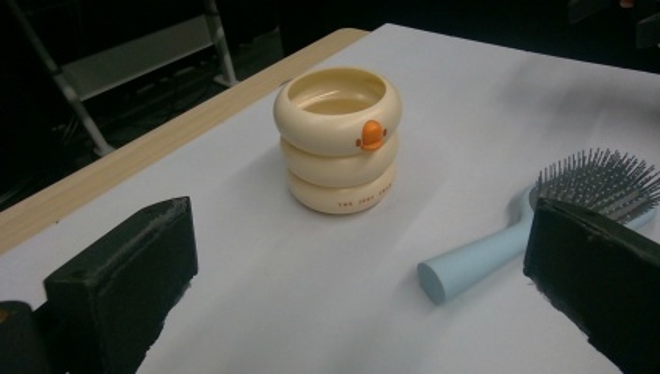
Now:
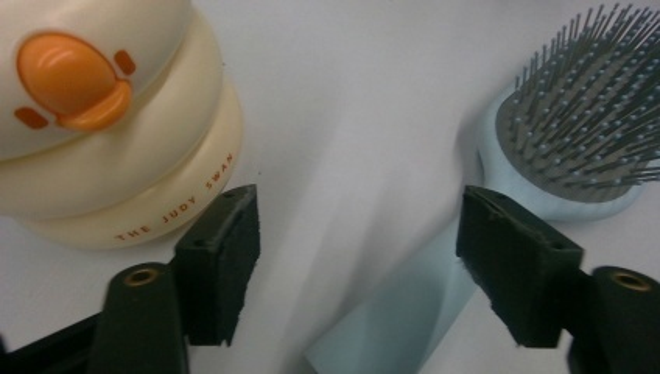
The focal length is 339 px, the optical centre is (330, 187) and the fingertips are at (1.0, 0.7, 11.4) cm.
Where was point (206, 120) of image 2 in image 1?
[389, 163]
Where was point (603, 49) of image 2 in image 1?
[591, 168]
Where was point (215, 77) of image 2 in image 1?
[396, 147]
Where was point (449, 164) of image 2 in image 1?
[502, 214]
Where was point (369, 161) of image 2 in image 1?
[456, 204]
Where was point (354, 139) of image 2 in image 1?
[449, 193]
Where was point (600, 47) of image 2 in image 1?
[589, 167]
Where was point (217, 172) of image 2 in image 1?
[384, 188]
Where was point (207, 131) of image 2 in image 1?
[386, 169]
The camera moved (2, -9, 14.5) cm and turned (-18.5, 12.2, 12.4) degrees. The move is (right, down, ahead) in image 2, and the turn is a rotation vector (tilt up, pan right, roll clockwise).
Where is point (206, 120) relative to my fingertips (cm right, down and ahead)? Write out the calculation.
In image 1: (389, 163)
Lens distortion: small
With the camera's turn undone = (389, 163) rotated by (18.5, -12.2, -12.4) degrees = (298, 42)
Disparity in x = 298 - 206 = 92 px
Pixels from centre = 298 - 330 = -32 px
Depth = (focal length * move right - pixels from centre * move ahead) / disparity = (339 * 2 - (-32) * 14.5) / 92 = (678 - (-464)) / 92 = 1142 / 92 = 12.4 cm
Right of the camera = (x - centre x) * depth / focal length = (206 - 330) * 12.4 / 339 = -4.5 cm
Down from the camera = (y - centre y) * depth / focal length = (120 - 187) * 12.4 / 339 = -2.5 cm
From the fingertips = (right, down, depth) - fingertips = (-4.5, -2.5, 12.4) - (1.0, 0.7, 11.4) = (-5.5, -3.2, 1.0) cm
If I closed now, would that point be between the fingertips? no
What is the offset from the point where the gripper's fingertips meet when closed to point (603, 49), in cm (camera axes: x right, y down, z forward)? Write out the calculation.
In image 1: (591, 168)
Lens distortion: small
With the camera's turn undone = (591, 168) rotated by (18.5, -12.2, -12.4) degrees = (488, 15)
Disparity in x = 488 - 603 = -115 px
Pixels from centre = 488 - 330 = 158 px
Depth = (focal length * move right - pixels from centre * move ahead) / disparity = (339 * 2 - 158 * 14.5) / (-115) = (678 - 2291) / (-115) = -1613 / (-115) = 14.0 cm
Right of the camera ~ 11.4 cm
Down from the camera ~ -5.8 cm
From the fingertips = (right, down, depth) - fingertips = (11.4, -5.8, 14.0) - (1.0, 0.7, 11.4) = (10.4, -6.5, 2.6) cm
If I closed now, would that point be between the fingertips? no
